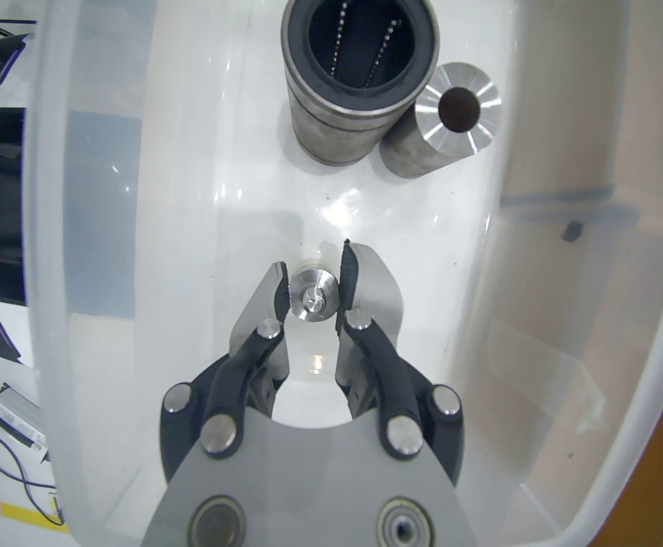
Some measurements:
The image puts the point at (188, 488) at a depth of 5 centimetres.
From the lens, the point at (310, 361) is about 17 centimetres away.
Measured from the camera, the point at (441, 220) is 16 centimetres away.
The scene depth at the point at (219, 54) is 13 centimetres.
